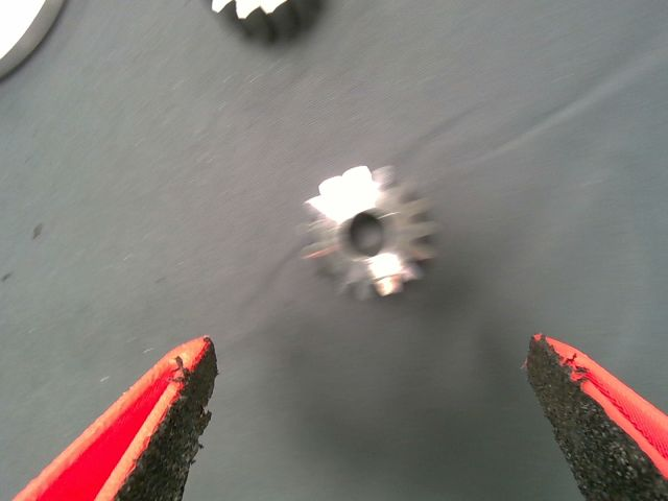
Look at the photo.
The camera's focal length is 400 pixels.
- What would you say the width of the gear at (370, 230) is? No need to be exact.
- 5 centimetres
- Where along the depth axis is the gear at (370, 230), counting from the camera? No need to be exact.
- 15 centimetres
